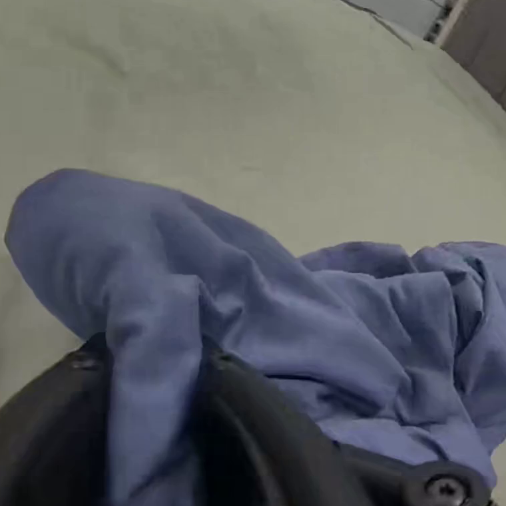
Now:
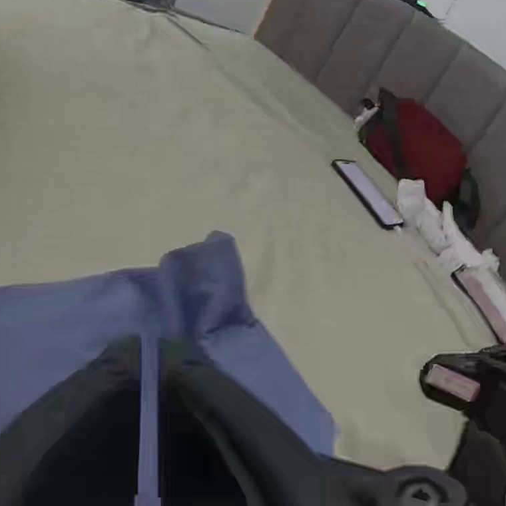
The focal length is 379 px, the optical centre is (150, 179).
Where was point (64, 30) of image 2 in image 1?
[310, 13]
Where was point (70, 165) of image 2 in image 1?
[380, 131]
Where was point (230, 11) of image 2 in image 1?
[394, 19]
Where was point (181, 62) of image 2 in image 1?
[405, 61]
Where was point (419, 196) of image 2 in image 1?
out of view
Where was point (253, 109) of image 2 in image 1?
[468, 115]
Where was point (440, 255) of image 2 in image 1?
out of view
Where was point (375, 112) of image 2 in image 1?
out of view
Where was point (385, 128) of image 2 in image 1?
out of view
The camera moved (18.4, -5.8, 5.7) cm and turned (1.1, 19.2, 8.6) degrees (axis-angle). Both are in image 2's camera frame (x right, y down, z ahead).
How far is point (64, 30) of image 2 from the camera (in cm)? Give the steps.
Match in image 1: (310, 13)
Lens distortion: too large to triangulate
Estimated depth ≈ 64.0 cm
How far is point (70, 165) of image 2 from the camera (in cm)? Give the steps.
Match in image 1: (380, 131)
Lens distortion: too large to triangulate
Estimated depth ≈ 36.4 cm
